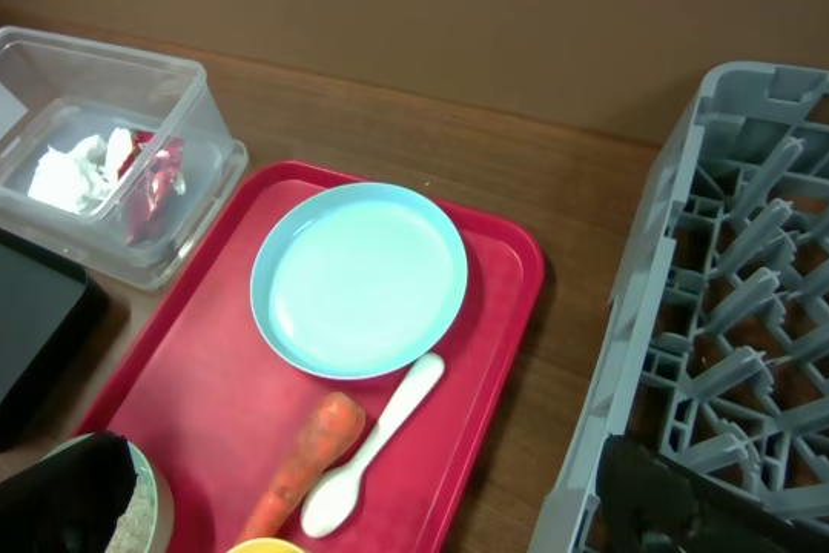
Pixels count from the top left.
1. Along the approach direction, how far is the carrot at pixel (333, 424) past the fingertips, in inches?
7.8 in
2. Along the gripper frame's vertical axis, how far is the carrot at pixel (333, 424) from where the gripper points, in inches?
6.5 in down
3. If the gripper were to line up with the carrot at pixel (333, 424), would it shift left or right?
left
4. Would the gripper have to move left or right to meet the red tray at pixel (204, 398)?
left
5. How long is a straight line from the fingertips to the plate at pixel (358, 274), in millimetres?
342 mm
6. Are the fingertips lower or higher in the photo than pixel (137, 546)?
higher
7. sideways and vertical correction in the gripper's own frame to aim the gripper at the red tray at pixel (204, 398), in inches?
5.2 in left; 7.6 in down
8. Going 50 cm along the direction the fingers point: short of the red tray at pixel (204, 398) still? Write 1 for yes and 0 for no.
0
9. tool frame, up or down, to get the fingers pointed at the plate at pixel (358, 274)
down
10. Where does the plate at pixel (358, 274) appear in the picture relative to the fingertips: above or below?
above
